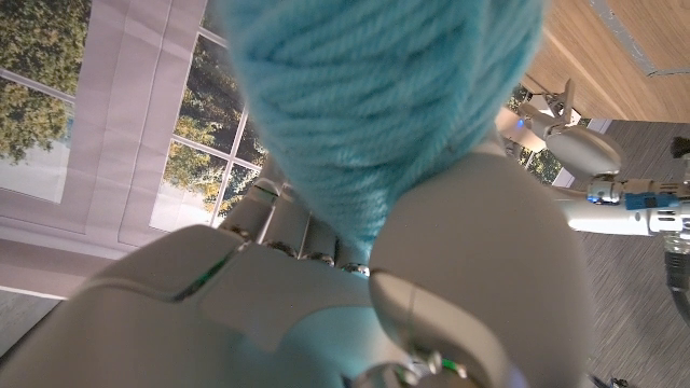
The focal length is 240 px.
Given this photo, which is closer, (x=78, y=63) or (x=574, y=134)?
(x=574, y=134)

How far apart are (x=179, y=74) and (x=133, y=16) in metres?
0.101

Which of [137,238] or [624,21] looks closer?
[624,21]

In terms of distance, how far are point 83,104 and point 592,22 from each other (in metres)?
0.924

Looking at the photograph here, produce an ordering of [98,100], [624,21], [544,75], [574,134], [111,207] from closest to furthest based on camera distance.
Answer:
[574,134] < [624,21] < [98,100] < [111,207] < [544,75]

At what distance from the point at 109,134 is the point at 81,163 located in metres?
0.078

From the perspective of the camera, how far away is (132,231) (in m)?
0.534

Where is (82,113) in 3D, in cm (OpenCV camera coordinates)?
(-49.9, -15.3, 44.9)

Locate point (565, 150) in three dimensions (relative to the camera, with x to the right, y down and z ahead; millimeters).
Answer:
(233, -52, 258)

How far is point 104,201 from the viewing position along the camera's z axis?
50.2 centimetres

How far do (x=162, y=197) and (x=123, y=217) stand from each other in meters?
0.088

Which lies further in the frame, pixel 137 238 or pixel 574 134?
pixel 137 238

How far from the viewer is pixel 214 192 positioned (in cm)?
55.5

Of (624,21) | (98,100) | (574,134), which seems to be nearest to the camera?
(574,134)

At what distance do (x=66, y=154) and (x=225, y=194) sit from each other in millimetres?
283

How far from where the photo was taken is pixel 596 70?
1.701 ft

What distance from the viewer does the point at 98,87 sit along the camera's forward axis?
44.4 cm

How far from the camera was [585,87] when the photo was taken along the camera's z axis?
58.8cm

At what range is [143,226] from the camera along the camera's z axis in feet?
1.763

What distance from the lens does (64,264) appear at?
521 mm

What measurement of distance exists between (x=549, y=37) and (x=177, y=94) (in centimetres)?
76.2

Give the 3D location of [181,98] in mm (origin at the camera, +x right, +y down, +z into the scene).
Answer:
(-337, -193, 483)

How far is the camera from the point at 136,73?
1.483ft
